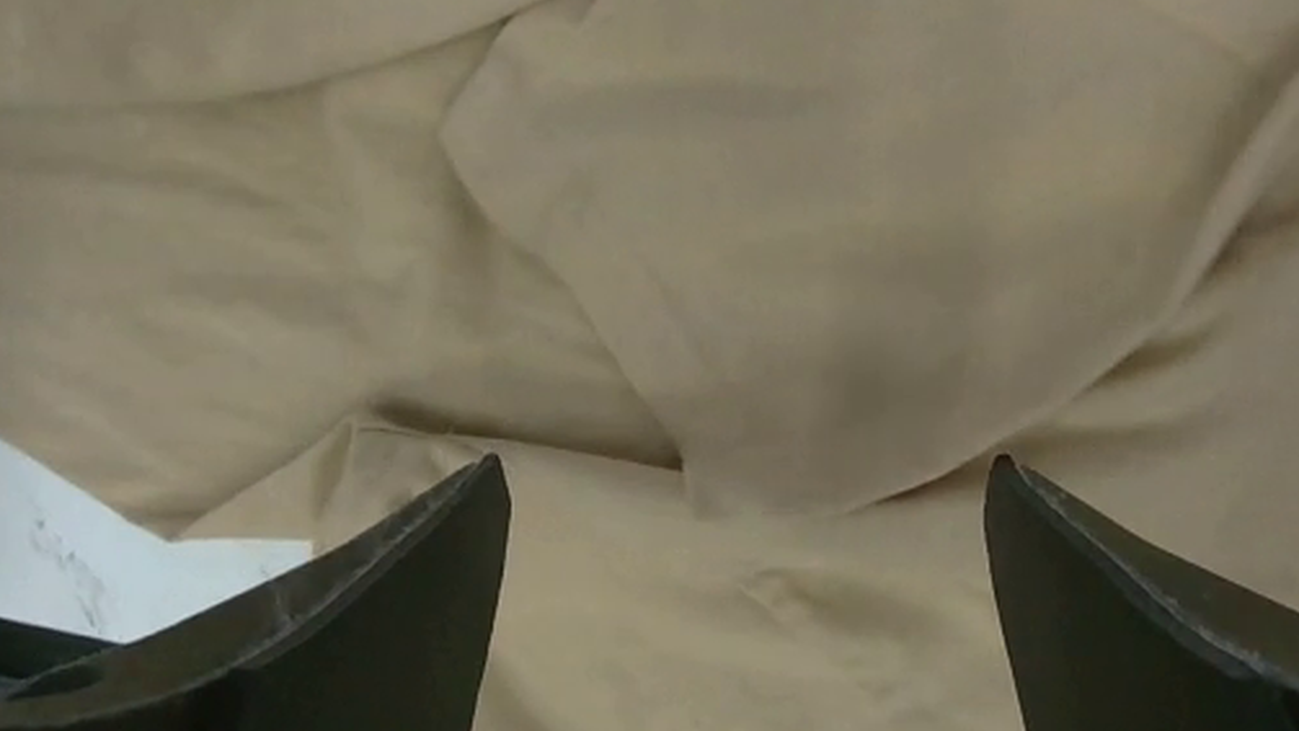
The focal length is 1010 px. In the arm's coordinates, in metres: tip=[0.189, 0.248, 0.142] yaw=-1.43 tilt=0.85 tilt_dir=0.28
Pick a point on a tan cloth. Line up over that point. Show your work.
Tan cloth: pixel (742, 127)
Spot straight below the gripper: (825, 412)
Offset right in the image ≈ -0.021 m
Offset up in the image ≈ 0.079 m
Image right, in the arm's axes = (cos(yaw), sin(yaw)) = (cos(-1.43), sin(-1.43)) = (0.140, -0.990)
Image up, in the arm's axes = (-sin(yaw), cos(yaw)) = (0.990, 0.140)
Move = offset right · image right + offset up · image up = -0.021 · (0.140, -0.990) + 0.079 · (0.990, 0.140) = (0.075, 0.032) m
Target = tip + move = (0.189, 0.248) + (0.075, 0.032) = (0.264, 0.280) m
Length of the move = √(0.075² + 0.032²) = 0.082 m
Lined up already (within 0.02 m)? 0.082 ≥ 0.02, so no
